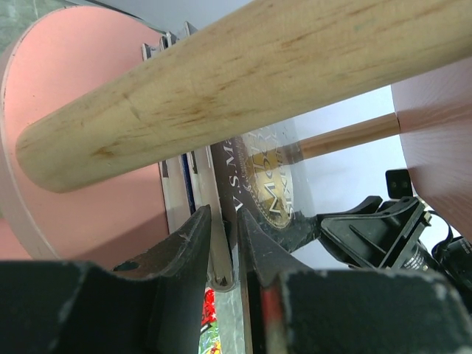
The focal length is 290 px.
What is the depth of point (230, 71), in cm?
6.5
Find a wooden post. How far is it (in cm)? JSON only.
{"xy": [279, 59], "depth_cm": 6.1}
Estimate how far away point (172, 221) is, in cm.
16.6
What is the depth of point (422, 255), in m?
0.351
